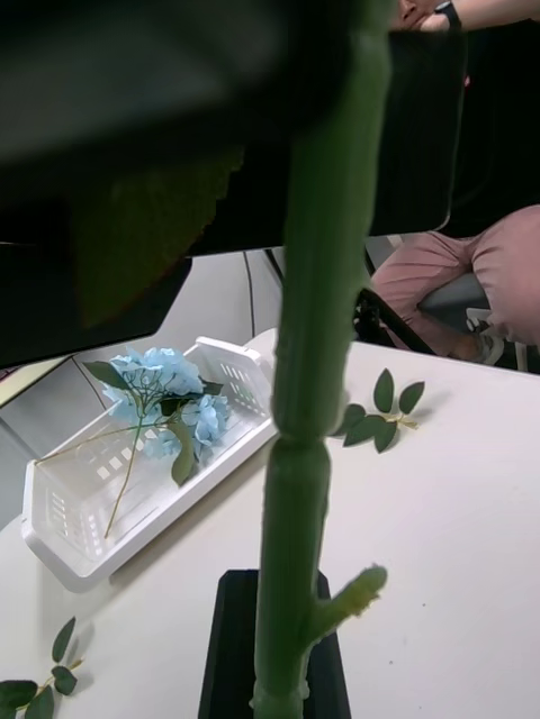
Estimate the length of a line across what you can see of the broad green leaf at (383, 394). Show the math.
Physical span ≈ 5.2 cm
Opposite edges: (383, 372), (383, 411)
Apparent span = 411 - 372 = 39 px
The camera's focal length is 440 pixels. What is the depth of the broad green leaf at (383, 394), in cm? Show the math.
Depth = focal length × physical span / apparent span = 440 × 5.2 / 39 = 58.7 cm
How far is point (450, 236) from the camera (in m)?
1.368
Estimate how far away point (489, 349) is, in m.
1.636
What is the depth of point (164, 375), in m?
0.677
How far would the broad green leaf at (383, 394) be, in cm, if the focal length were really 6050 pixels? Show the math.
Depth = focal length × physical span / apparent span = 6050 × 5.2 / 39 = 806.7 cm
